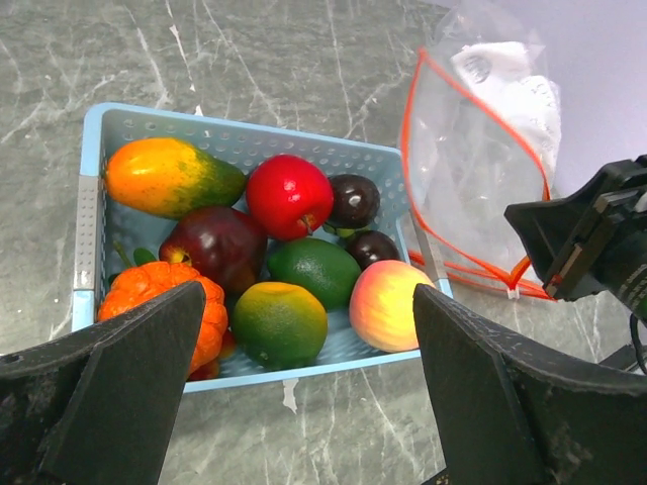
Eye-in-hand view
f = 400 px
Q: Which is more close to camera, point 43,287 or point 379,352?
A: point 43,287
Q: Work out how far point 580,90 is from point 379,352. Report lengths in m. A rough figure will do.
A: 0.63
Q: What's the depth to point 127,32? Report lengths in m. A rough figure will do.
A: 0.42
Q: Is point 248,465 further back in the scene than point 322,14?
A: No.
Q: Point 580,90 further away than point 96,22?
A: Yes.
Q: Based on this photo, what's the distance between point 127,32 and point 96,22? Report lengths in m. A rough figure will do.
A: 0.03
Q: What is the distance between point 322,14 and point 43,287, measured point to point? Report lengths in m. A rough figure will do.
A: 0.53
